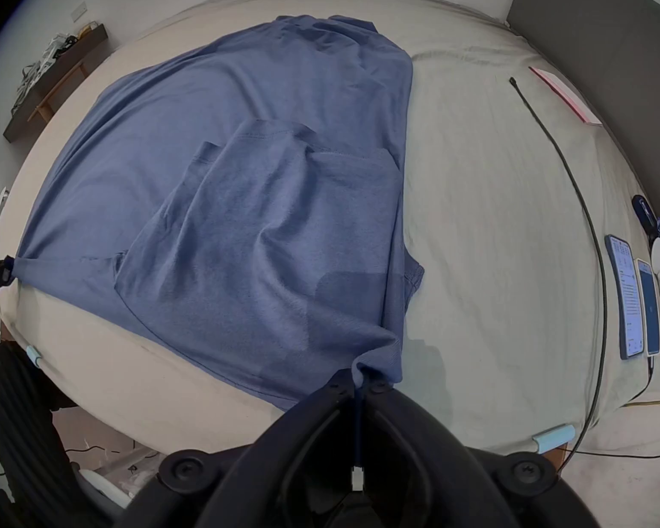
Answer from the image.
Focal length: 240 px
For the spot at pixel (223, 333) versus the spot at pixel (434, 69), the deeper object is the spot at pixel (434, 69).
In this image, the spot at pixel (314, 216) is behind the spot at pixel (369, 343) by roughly 4 centimeters.
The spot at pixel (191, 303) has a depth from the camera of 16 centimeters.
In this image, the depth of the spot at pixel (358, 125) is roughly 21 centimeters.
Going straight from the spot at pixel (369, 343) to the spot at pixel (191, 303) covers 13 centimeters.
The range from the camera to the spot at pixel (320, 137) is 20 centimeters.
